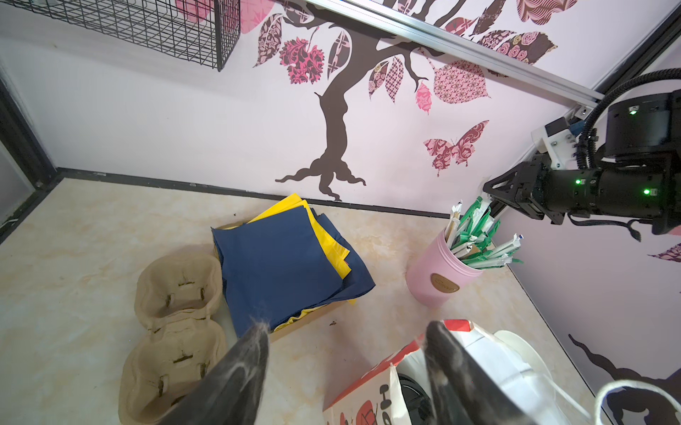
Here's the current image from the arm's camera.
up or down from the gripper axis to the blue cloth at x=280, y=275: Down
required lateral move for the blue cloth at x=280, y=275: Left
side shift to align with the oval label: 20 cm right
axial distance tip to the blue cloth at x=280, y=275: 27 cm
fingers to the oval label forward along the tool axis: 30 cm
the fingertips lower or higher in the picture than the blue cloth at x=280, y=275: Lower
